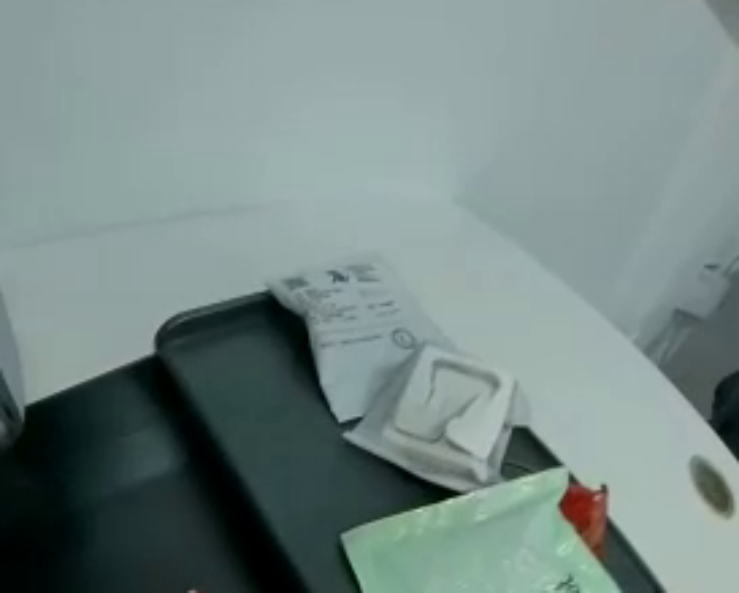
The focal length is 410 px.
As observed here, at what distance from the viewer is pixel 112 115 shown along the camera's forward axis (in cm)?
35.8

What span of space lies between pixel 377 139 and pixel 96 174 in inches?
14.02

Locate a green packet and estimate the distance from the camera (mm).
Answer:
(502, 591), 120 mm

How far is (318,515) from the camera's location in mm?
139

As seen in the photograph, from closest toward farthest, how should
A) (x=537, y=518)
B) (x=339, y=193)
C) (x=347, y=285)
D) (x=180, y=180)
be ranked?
(x=537, y=518), (x=347, y=285), (x=180, y=180), (x=339, y=193)

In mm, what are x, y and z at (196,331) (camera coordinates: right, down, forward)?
(-86, 15, 195)

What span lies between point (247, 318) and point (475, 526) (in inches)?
5.82

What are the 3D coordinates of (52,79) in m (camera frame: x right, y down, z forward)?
(-0.268, -0.226, 0.304)

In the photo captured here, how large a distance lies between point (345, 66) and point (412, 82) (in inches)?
4.17

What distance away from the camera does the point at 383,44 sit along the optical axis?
50.1cm

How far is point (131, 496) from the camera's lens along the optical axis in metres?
0.173

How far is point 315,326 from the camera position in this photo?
20.2 cm

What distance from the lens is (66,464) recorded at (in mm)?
169

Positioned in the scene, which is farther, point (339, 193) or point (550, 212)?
point (550, 212)

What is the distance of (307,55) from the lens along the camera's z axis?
455 mm

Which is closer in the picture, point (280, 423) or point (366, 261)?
point (280, 423)

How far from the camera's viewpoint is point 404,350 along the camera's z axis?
0.746 ft

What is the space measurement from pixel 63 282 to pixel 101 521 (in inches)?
10.18
